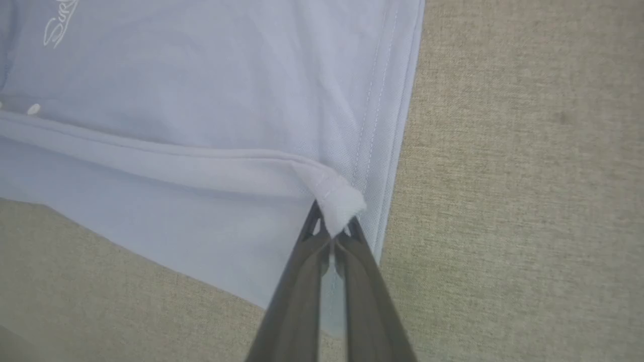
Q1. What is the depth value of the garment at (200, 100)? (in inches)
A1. Approximately 6.3 inches.

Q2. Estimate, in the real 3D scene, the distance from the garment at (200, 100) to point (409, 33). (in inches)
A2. Approximately 5.2 inches.

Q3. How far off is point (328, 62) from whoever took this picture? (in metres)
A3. Approximately 0.139 metres.

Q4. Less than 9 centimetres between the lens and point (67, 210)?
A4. Nope.

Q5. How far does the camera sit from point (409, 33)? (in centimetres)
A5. Approximately 13.6 centimetres.

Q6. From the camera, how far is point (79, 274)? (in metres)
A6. Approximately 0.183 metres.

